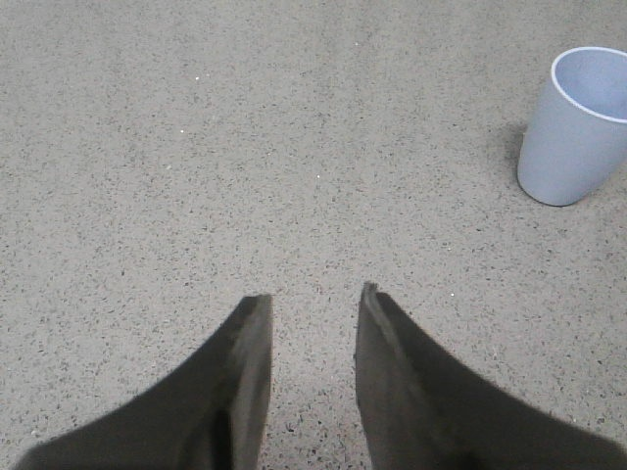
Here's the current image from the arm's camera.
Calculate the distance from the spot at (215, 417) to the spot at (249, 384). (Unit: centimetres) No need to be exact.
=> 2
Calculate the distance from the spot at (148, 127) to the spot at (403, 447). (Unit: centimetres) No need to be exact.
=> 42
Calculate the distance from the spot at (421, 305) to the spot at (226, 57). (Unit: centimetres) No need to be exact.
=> 33
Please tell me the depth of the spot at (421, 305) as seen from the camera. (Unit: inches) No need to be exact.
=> 13
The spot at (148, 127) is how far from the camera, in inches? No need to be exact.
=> 17
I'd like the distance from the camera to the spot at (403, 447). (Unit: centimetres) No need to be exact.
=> 8
